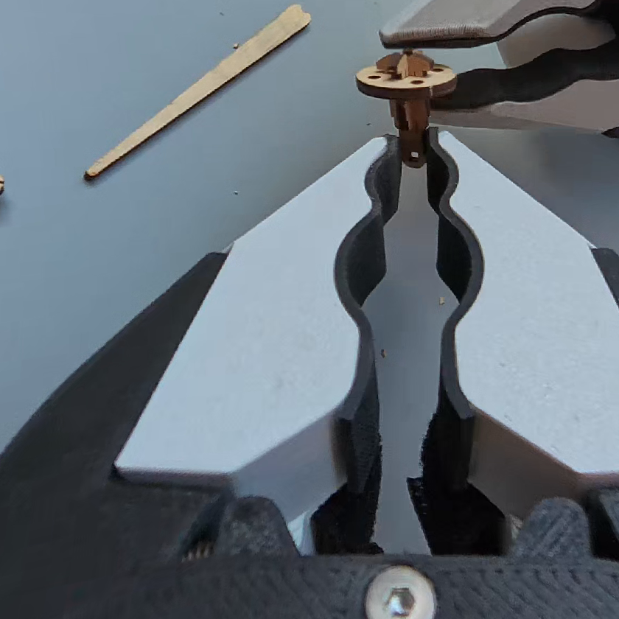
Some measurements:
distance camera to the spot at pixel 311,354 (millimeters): 82
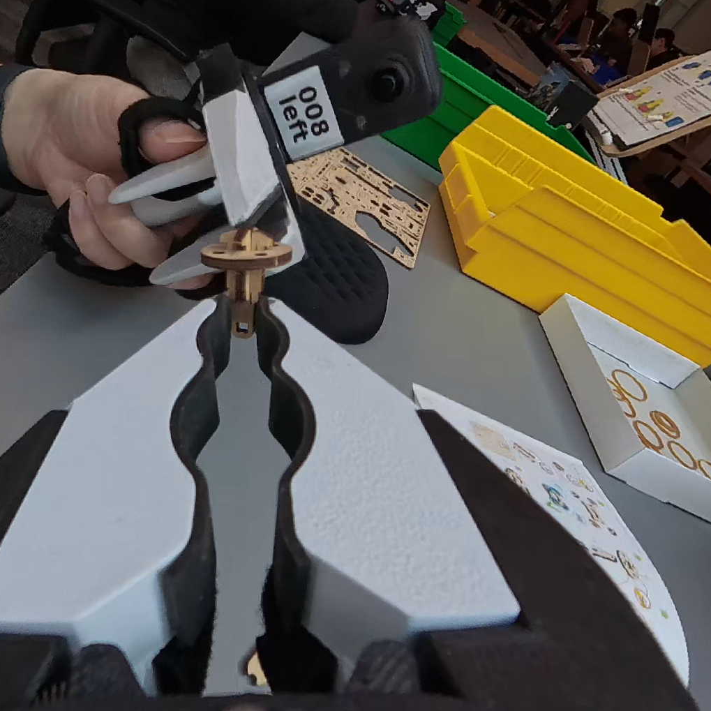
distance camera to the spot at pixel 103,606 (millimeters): 61
